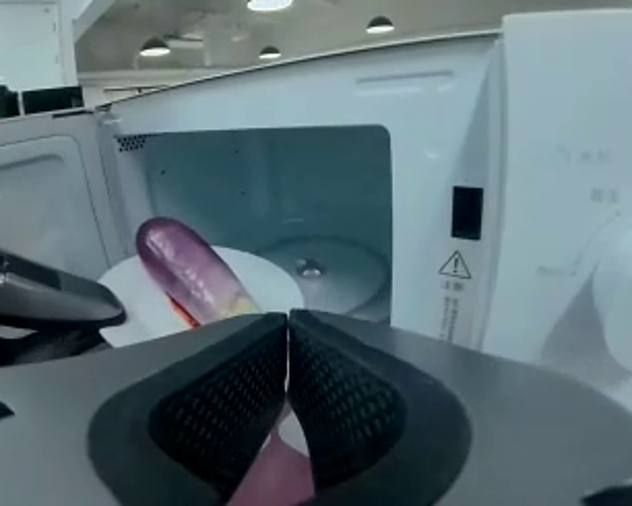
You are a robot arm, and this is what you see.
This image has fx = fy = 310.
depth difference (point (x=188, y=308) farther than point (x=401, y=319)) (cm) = 3.3
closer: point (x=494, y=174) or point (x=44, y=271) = point (x=494, y=174)
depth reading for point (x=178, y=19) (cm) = 450.3
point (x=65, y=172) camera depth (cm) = 24.6
